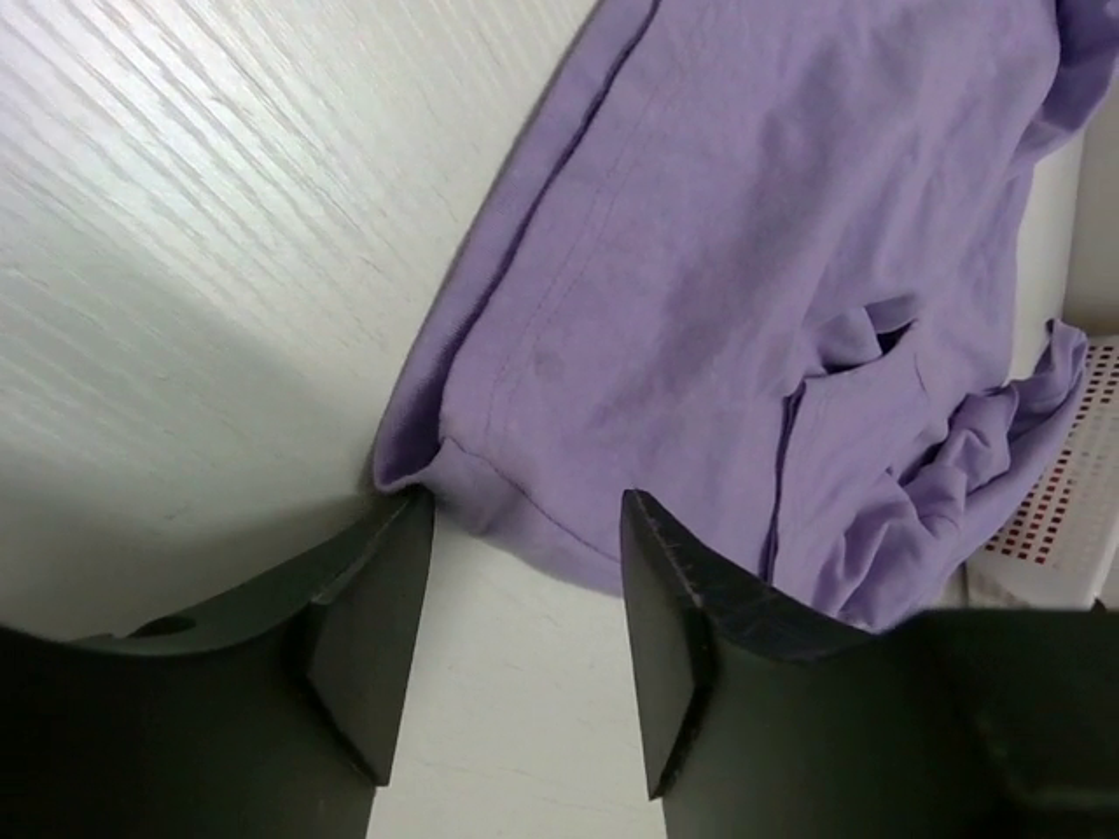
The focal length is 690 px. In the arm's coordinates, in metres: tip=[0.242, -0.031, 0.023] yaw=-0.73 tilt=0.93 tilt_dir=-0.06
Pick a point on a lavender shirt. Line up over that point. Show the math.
Lavender shirt: pixel (733, 261)
Spot straight below the gripper: (486, 487)
Offset right in the image ≈ 0.095 m
Offset up in the image ≈ 0.042 m
Image right, in the arm's axes = (cos(yaw), sin(yaw)) = (cos(-0.73), sin(-0.73)) = (0.745, -0.667)
Image up, in the arm's axes = (-sin(yaw), cos(yaw)) = (0.667, 0.745)
Move = offset right × image right + offset up × image up = 0.095 × (0.745, -0.667) + 0.042 × (0.667, 0.745) = (0.099, -0.032) m
Target = tip + move = (0.242, -0.031) + (0.099, -0.032) = (0.341, -0.063) m
Length of the move = √(0.099² + (-0.032)²) = 0.104 m
Already lined up (within 0.02 m)? 0.104 ≥ 0.02, so no
